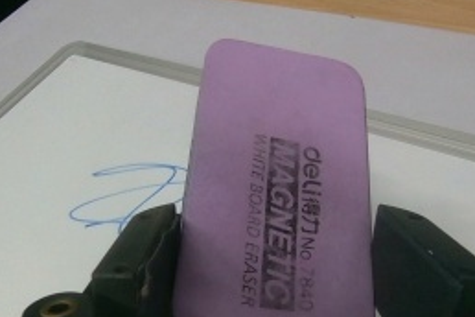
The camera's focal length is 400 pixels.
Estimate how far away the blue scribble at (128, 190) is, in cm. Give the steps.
Actual size: about 7.7 cm
Edges: (72, 220), (176, 166)
Size in pixels = sqrt((176 - 72)^2 + (220 - 166)^2) = 117 px
Distance from the camera = focal length * actual size / size in pixels = 400 * 7.7 / 117 = 26.3 cm
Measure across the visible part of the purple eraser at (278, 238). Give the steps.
Actual size: about 4.4 cm
Edges: (183, 238), (369, 238)
Size in pixels = 369 - 183 = 186 px
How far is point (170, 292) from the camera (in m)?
0.085
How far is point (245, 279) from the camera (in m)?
0.089
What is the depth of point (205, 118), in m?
0.104
